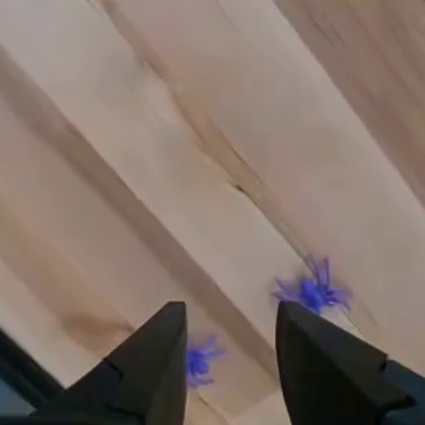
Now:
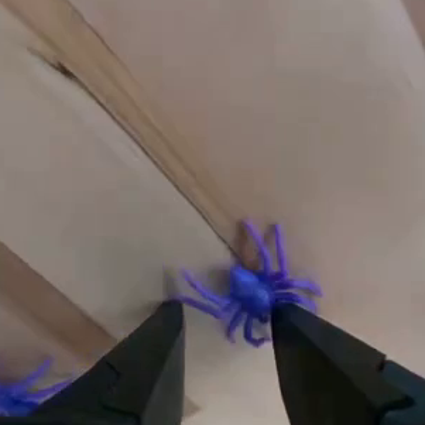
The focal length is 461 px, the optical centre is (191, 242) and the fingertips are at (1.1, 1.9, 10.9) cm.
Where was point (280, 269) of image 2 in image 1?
[327, 283]
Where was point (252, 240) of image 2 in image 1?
[313, 263]
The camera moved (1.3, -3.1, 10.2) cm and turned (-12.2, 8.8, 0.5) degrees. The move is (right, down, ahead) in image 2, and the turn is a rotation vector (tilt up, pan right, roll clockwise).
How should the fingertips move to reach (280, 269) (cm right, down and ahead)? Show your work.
Match in image 1: (327, 283)
Lens distortion: small
Without the rotation = (327, 283) rotated by (12.2, -8.8, -0.5) degrees = (253, 184)
Shift in y = 184 - 269 = -85 px
Pixels from centre = 184 - 242 = -58 px
Depth = (focal length × move down - pixels from centre × move ahead) / shift = (461 × (-3.1) - (-58) × 10.2) / (-85) = (-1429.1 - (-591.6)) / (-85) = -837.5 / (-85) = 9.9 cm
Right of the camera = (x - centre x) × depth / focal length = (280 - 191) × 9.9 / 461 = 1.9 cm
Down from the camera = (y - centre y) × depth / focal length = (269 - 242) × 9.9 / 461 = 0.6 cm
From the fingertips = (right, down, depth) - fingertips = (1.9, 0.6, 9.9) - (1.1, 1.9, 10.9) = (0.8, -1.3, -1.0) cm
Between the fingers? maybe
